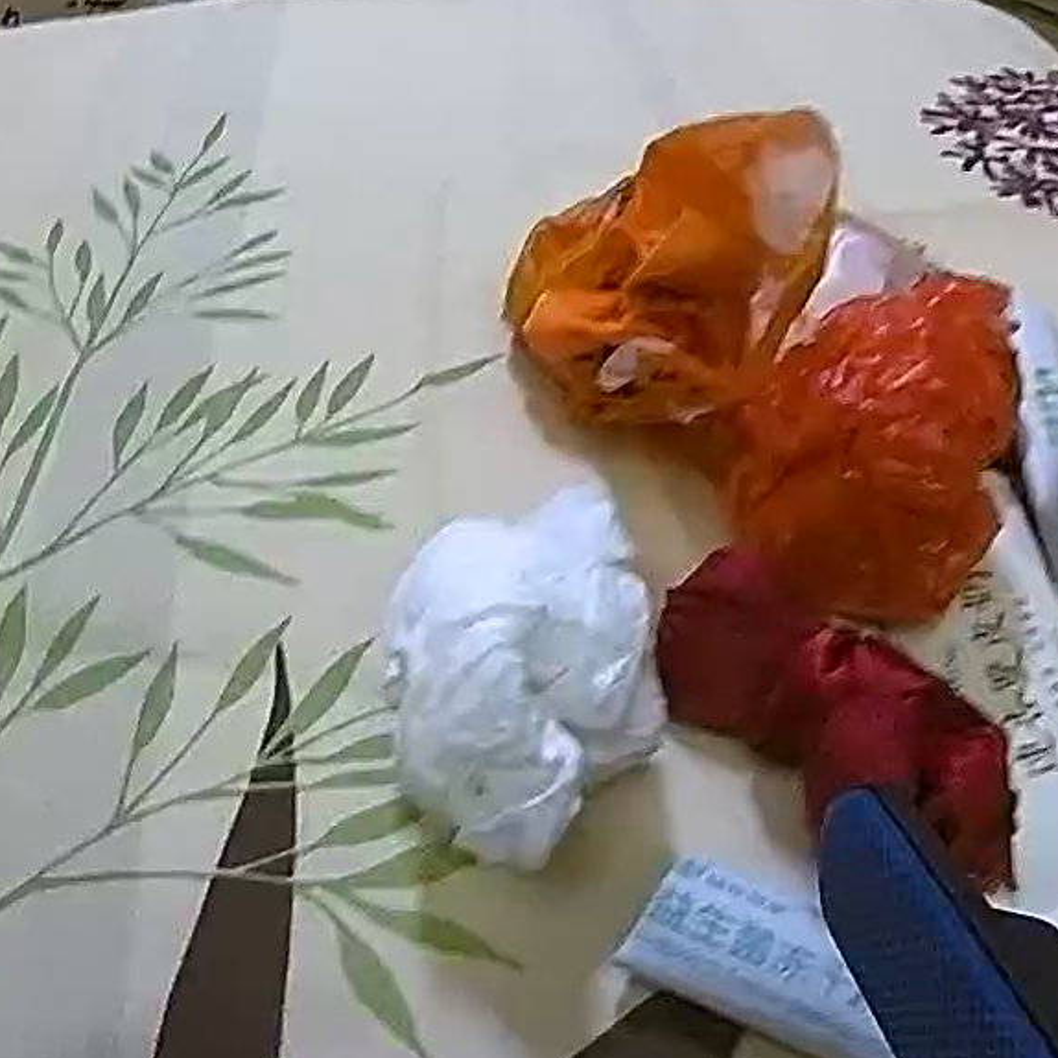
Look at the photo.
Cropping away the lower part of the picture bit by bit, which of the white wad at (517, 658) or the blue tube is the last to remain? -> The white wad.
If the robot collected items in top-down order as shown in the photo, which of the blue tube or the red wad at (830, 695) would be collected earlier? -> The red wad.
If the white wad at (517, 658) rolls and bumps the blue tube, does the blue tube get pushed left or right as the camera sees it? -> Right.
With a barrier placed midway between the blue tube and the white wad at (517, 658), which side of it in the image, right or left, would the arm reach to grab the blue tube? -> Right.
